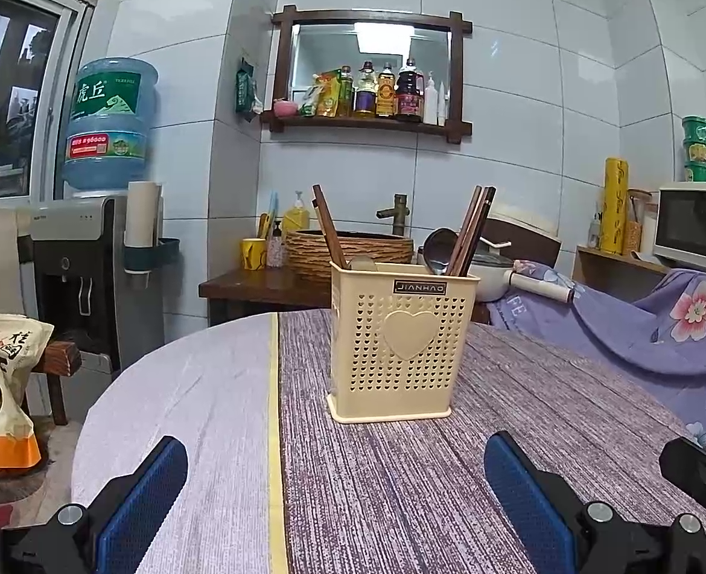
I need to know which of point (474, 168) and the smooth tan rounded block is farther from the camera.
I can't find the smooth tan rounded block in this picture.

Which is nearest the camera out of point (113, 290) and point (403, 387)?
Point (403, 387).

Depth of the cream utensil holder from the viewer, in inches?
Depth: 13.7 inches.

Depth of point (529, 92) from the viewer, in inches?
47.7 inches or so.

